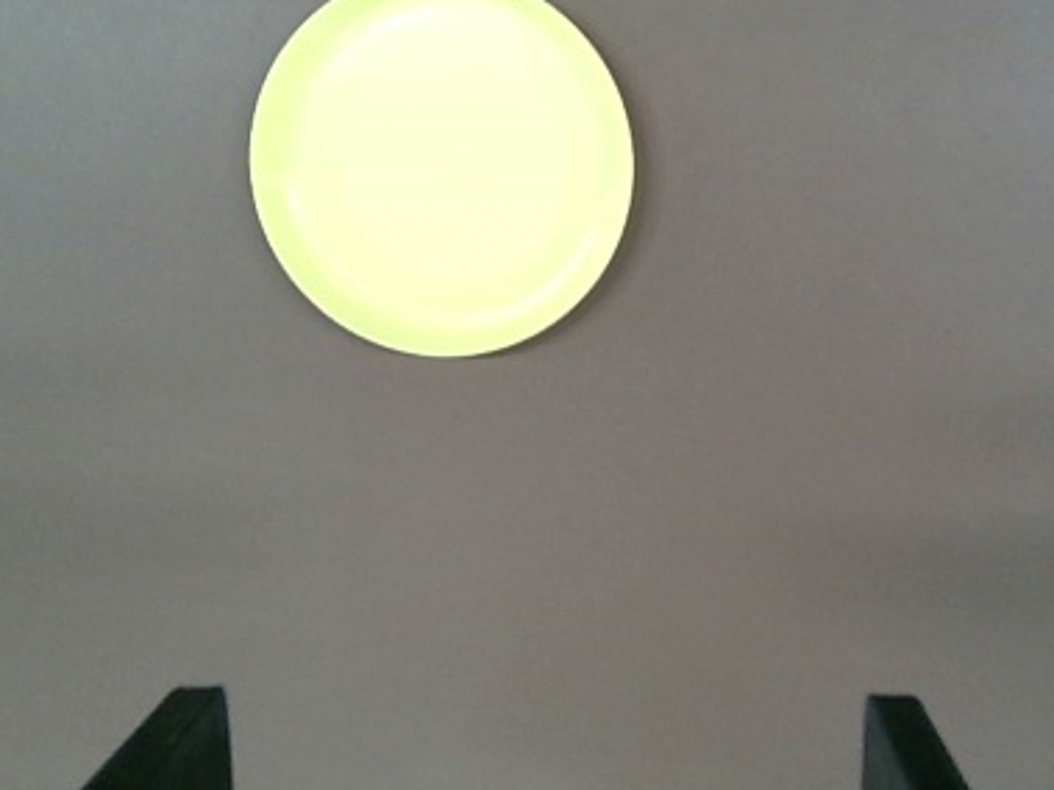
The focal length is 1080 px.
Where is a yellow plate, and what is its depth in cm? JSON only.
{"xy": [440, 129], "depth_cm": 52.5}
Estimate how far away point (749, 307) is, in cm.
54.3
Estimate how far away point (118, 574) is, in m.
0.575
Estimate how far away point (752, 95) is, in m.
0.525
